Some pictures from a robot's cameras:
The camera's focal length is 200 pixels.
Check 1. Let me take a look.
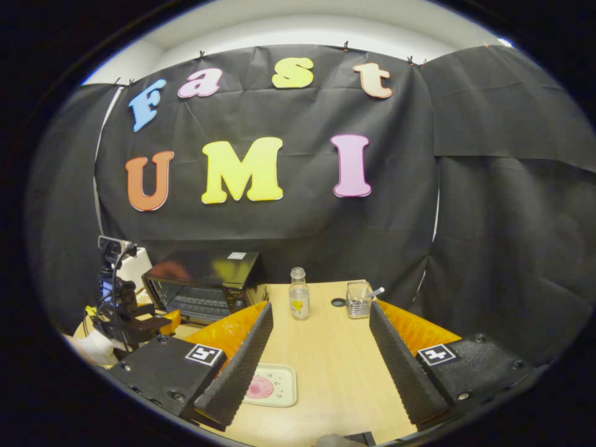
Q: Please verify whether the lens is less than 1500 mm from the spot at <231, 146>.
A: yep
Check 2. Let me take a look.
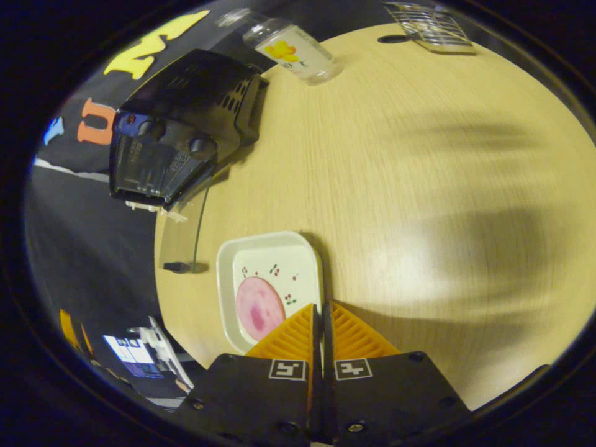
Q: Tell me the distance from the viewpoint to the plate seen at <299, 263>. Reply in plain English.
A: Estimated at 163 mm.
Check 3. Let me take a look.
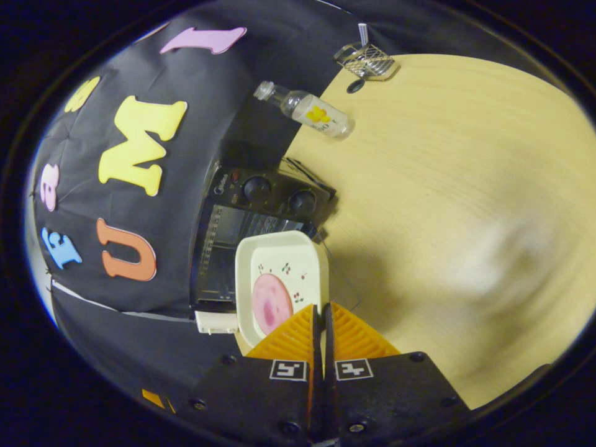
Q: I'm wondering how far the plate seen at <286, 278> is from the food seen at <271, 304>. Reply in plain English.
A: Estimated: 41 mm.
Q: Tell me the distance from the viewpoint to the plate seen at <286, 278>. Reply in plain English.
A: That's 176 mm.
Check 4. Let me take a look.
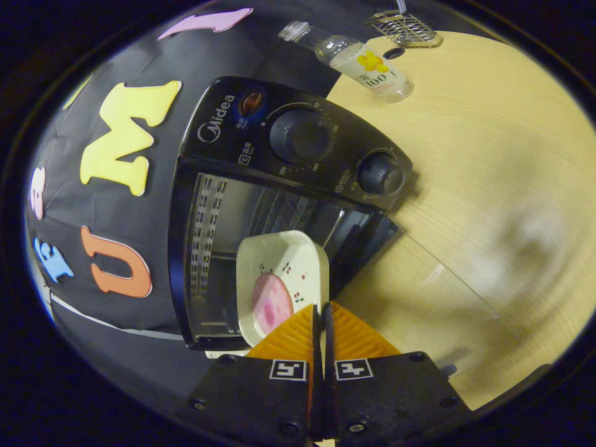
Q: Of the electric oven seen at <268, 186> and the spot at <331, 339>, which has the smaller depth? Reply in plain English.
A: The spot at <331, 339> is closest.
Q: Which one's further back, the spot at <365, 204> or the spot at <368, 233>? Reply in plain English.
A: The farther one is the spot at <368, 233>.
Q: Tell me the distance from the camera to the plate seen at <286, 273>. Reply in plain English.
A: The depth is 176 mm.
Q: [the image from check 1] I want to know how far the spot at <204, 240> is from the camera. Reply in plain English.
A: About 793 mm from the camera.
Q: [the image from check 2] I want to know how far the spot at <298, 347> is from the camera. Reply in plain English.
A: Approximately 85 mm.
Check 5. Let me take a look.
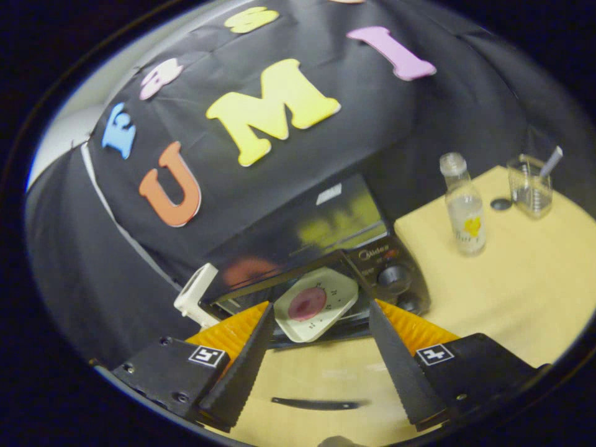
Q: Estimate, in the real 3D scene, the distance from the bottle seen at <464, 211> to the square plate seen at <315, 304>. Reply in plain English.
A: That's roughly 293 mm.
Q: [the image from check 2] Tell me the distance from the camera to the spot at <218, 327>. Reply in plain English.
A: Maybe 258 mm.
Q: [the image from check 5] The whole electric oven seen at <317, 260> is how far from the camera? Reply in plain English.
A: About 197 mm from the camera.
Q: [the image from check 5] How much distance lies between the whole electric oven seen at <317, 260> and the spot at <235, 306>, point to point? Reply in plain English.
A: 235 mm or so.
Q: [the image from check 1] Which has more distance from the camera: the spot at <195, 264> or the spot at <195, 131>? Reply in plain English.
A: The more distant is the spot at <195, 131>.
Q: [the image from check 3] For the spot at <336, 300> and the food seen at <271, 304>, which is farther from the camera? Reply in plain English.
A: The spot at <336, 300> is further.
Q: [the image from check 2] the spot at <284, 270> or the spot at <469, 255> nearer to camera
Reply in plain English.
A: Closer: the spot at <469, 255>
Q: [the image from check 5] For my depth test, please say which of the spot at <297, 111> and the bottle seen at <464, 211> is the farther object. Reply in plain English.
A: The spot at <297, 111> is more distant.
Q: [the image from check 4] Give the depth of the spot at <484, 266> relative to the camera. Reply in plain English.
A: It's 103 mm away.
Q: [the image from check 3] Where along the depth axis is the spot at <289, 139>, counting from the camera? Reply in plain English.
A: Its depth is about 628 mm.
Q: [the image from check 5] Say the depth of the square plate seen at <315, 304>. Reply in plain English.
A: Estimated at 309 mm.
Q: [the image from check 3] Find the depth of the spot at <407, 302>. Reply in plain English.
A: 188 mm or so.
